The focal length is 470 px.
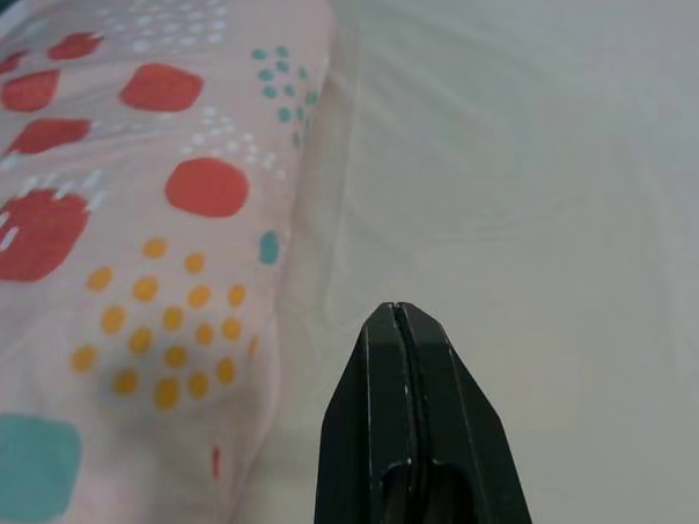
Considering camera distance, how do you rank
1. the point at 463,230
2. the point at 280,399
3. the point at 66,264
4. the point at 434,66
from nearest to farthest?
the point at 66,264 → the point at 280,399 → the point at 463,230 → the point at 434,66

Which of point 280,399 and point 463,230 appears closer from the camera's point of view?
point 280,399

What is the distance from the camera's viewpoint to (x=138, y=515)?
9.52 inches

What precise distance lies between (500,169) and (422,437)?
42.8 centimetres

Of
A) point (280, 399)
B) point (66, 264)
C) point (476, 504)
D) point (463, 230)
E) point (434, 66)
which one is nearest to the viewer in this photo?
point (476, 504)

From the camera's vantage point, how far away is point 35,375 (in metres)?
0.252

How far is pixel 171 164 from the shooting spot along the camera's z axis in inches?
13.21

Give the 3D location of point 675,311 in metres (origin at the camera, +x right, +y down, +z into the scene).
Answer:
(0.255, 0.039, 0.364)

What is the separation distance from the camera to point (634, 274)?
1.262 feet

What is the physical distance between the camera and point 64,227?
293 millimetres

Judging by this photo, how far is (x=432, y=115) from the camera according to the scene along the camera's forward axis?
0.507 m

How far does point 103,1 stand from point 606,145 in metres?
0.515

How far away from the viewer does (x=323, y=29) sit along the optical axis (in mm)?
514

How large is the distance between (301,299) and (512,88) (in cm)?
34.8

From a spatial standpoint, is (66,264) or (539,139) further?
(539,139)

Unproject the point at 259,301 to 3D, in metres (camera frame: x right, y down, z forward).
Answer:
(-0.064, 0.028, 0.335)

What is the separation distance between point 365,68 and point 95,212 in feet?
1.209

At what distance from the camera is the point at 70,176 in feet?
1.029

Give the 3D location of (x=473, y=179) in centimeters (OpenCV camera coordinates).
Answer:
(12.0, -7.9, 45.3)

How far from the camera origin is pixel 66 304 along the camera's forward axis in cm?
27.1

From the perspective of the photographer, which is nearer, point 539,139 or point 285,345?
point 285,345

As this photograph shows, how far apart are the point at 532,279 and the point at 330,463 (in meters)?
0.355

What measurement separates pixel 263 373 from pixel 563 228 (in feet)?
0.937
